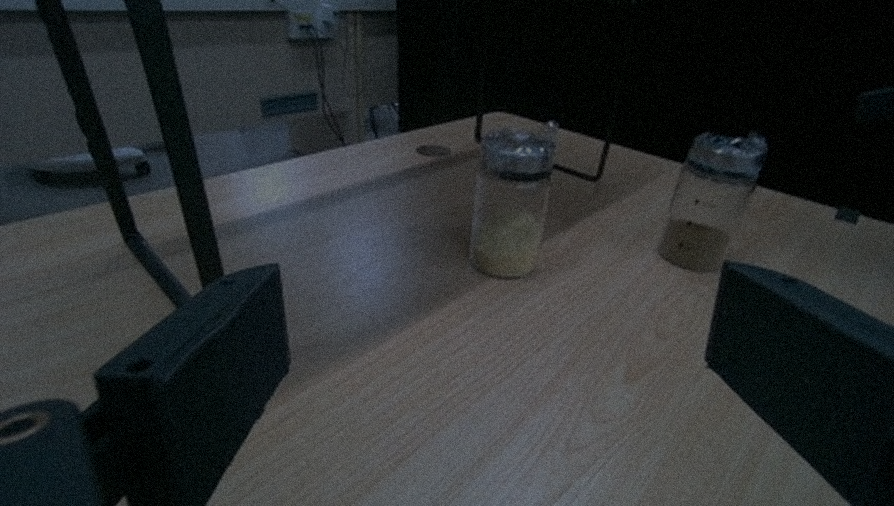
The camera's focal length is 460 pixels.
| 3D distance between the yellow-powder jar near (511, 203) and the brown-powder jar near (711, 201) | 196 millimetres |
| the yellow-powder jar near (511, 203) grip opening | 63 millimetres |
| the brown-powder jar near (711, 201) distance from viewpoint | 424 millimetres |
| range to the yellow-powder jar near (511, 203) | 384 millimetres |
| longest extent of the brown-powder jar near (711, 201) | 129 millimetres |
